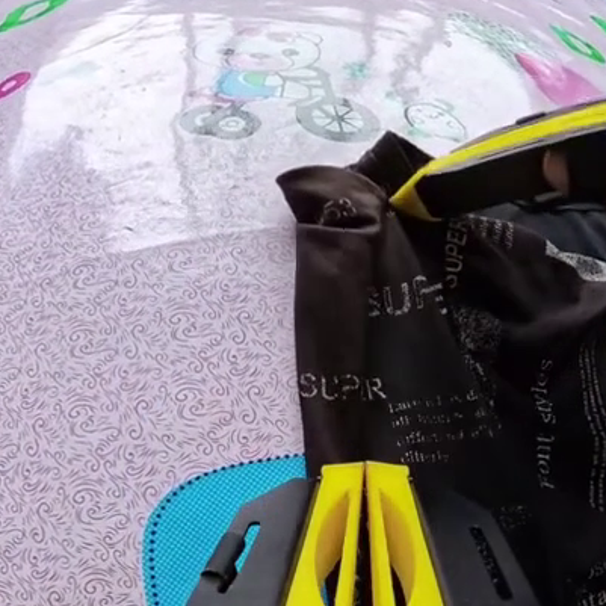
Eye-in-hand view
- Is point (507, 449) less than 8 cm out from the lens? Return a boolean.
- False
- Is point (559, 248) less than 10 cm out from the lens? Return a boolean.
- False
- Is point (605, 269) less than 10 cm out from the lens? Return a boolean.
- False
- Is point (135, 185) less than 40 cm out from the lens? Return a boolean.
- True
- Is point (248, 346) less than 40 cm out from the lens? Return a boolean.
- True
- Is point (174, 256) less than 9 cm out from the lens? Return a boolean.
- False
